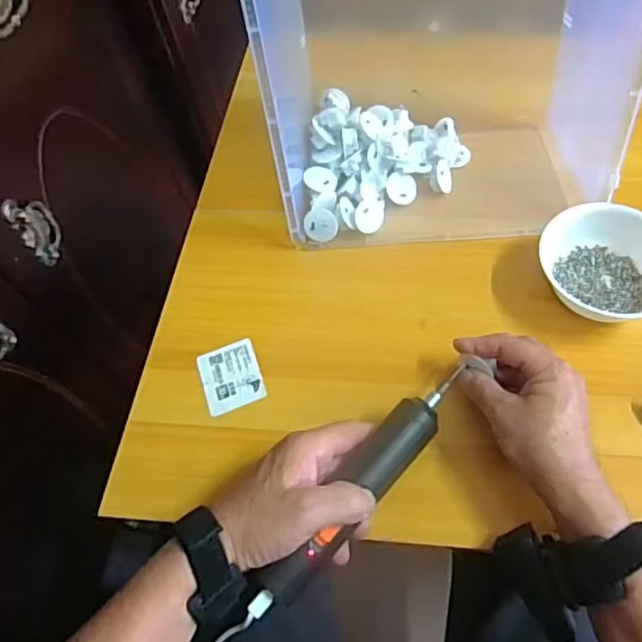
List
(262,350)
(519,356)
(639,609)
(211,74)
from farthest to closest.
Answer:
(211,74) → (262,350) → (519,356) → (639,609)

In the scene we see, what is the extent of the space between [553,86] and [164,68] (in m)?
0.457

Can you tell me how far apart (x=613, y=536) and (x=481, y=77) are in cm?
43.5

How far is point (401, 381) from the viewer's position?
51.9 cm

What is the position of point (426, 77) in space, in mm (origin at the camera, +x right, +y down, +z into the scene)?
(109, -249, 586)

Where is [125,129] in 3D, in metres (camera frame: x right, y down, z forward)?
(-0.221, -0.222, 0.697)

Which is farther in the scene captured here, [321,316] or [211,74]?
[211,74]

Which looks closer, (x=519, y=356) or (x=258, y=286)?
(x=519, y=356)

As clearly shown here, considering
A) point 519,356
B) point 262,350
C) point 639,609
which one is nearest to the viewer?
point 639,609

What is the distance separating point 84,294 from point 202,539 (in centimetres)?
37.5

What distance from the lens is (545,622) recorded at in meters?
0.417

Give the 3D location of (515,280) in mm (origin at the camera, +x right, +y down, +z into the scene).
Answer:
(183, -38, 550)

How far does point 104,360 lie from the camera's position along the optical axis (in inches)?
28.13

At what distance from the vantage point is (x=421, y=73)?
58.4 cm

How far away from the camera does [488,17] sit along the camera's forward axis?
21.28 inches

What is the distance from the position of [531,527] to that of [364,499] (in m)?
0.128

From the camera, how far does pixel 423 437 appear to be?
18.02 inches

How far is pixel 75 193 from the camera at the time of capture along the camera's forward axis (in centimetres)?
64.7

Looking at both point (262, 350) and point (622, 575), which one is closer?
point (622, 575)

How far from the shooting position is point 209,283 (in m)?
0.588

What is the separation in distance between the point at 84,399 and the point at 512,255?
469 mm

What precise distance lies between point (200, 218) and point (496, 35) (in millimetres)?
346

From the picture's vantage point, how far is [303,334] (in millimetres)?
557
